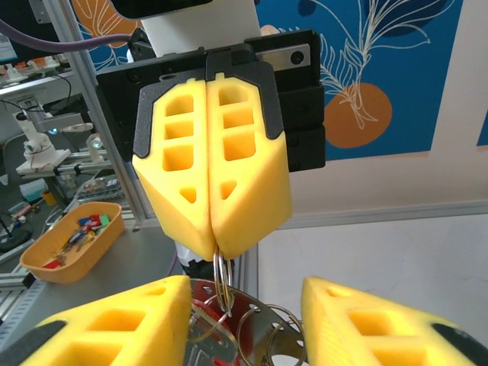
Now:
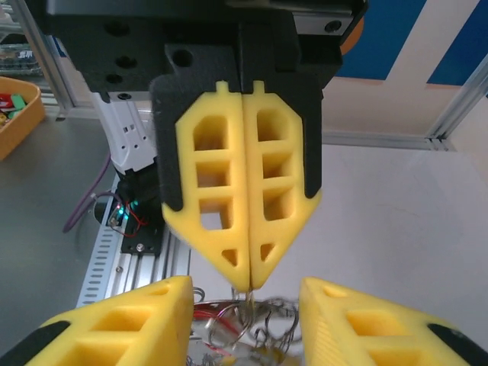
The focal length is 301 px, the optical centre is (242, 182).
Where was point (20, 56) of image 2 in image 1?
[108, 184]
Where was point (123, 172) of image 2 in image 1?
[187, 264]
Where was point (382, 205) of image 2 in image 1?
[466, 278]
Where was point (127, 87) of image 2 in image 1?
moved
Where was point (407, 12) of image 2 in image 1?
[430, 89]
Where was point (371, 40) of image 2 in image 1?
[403, 119]
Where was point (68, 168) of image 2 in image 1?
[142, 272]
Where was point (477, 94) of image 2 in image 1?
out of view
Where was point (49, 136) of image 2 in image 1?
[127, 245]
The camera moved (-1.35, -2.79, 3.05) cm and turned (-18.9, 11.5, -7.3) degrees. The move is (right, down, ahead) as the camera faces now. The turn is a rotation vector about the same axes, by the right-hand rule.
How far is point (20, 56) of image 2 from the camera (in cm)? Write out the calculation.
In image 1: (108, 184)
Lens distortion: small
Corrected for the turn = (108, 184) rotated by (18.9, -11.5, 7.3) degrees = (22, 49)
Disparity in y = 49 − 56 = -7 px, too small to triangulate
Depth ≈ 80.2 cm
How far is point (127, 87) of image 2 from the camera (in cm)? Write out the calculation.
In image 1: it moved, so can't triangulate
Depth ≈ 11.4 cm
